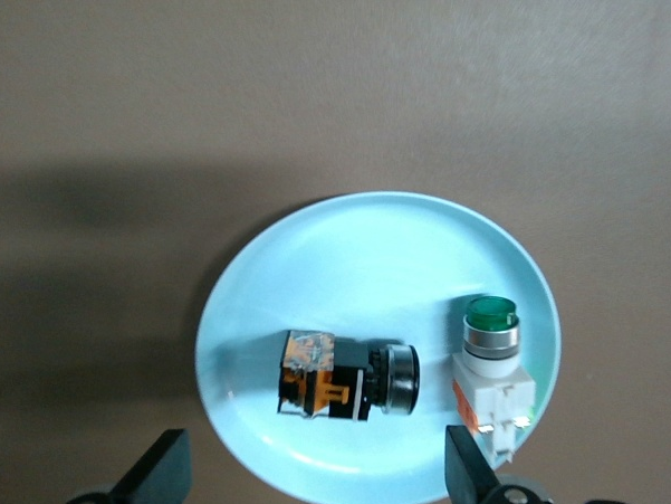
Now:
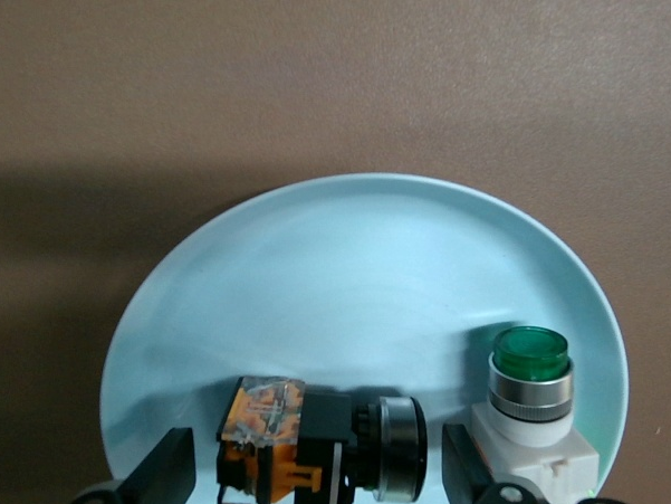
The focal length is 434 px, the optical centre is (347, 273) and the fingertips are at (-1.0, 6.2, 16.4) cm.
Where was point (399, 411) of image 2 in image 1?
[401, 354]
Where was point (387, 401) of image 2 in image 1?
[393, 347]
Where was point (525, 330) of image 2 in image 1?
[488, 298]
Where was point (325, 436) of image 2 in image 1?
[352, 365]
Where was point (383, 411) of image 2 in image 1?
[390, 354]
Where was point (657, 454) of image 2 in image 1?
[586, 392]
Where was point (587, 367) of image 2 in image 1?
[533, 325]
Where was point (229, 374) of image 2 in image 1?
[281, 328]
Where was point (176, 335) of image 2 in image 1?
[245, 300]
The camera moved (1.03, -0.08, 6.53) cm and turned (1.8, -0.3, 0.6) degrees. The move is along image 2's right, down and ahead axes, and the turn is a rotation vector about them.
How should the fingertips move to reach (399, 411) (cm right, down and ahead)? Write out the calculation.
Match in image 1: (401, 354)
Lens distortion: small
With the camera's turn undone = (401, 354) rotated by (-1.8, 0.3, -0.6) degrees = (405, 368)
Shift in y = 368 - 411 = -43 px
Pixels from centre = 368 - 273 = 95 px
Depth = (focal length * move down - pixels from centre * move ahead) / shift = (434 * (-0.08) - 95 * 6.53) / (-43) = (-34.72 - 620.35) / (-43) = -655.07 / (-43) = 15.2 cm
Right of the camera = (x - centre x) * depth / focal length = (399 - 347) * 15.2 / 434 = 1.8 cm
Down from the camera = (y - centre y) * depth / focal length = (411 - 273) * 15.2 / 434 = 4.8 cm
From the fingertips = (right, down, depth) - fingertips = (1.8, 4.8, 15.2) - (-1.0, 6.2, 16.4) = (2.8, -1.4, -1.2) cm
Would closing now pinch that exact spot? maybe
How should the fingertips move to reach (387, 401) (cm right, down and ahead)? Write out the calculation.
Match in image 1: (393, 347)
Lens distortion: small
With the camera's turn undone = (393, 347) rotated by (-1.8, 0.3, -0.6) degrees = (396, 361)
Shift in y = 361 - 401 = -40 px
Pixels from centre = 361 - 273 = 88 px
Depth = (focal length * move down - pixels from centre * move ahead) / shift = (434 * (-0.08) - 88 * 6.53) / (-40) = (-34.72 - 574.64) / (-40) = -609.36 / (-40) = 15.2 cm
Right of the camera = (x - centre x) * depth / focal length = (387 - 347) * 15.2 / 434 = 1.4 cm
Down from the camera = (y - centre y) * depth / focal length = (401 - 273) * 15.2 / 434 = 4.5 cm
From the fingertips = (right, down, depth) - fingertips = (1.4, 4.5, 15.2) - (-1.0, 6.2, 16.4) = (2.4, -1.7, -1.2) cm
Would closing now pinch that exact spot? maybe
